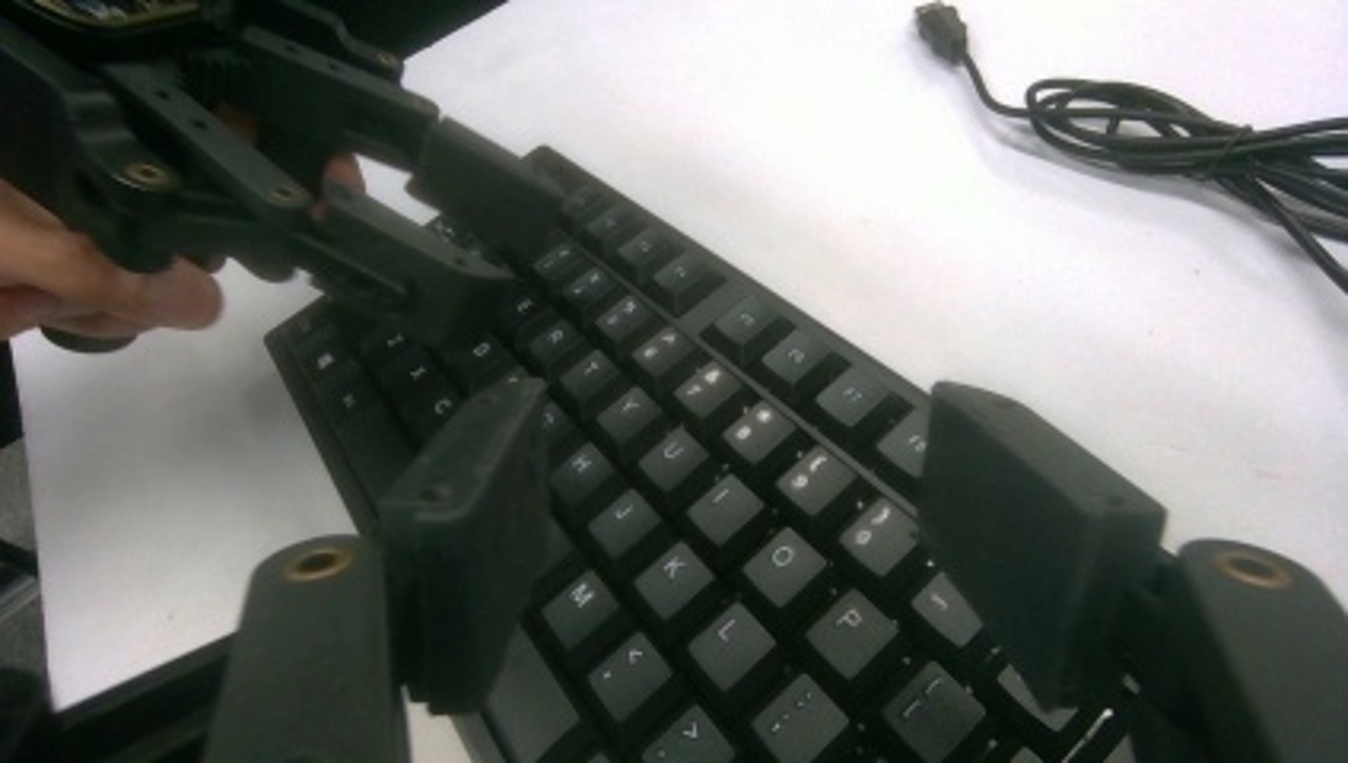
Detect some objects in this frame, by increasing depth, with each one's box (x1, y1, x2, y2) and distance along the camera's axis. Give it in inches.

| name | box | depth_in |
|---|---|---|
| black keyboard | [267, 149, 1125, 763] | 5.8 |
| black USB cable | [916, 3, 1348, 292] | 7.4 |

